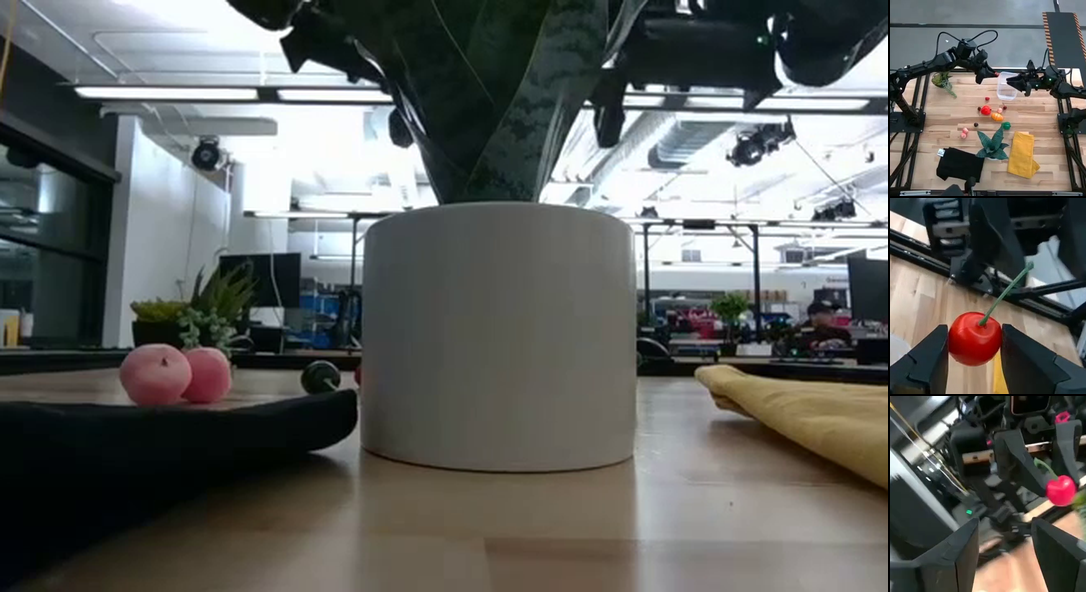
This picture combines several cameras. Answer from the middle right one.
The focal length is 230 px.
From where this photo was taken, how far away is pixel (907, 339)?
42.2cm
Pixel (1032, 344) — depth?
8.6cm
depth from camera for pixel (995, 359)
50.7cm
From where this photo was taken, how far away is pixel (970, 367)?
46.2cm
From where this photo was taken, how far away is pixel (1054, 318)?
74.8cm
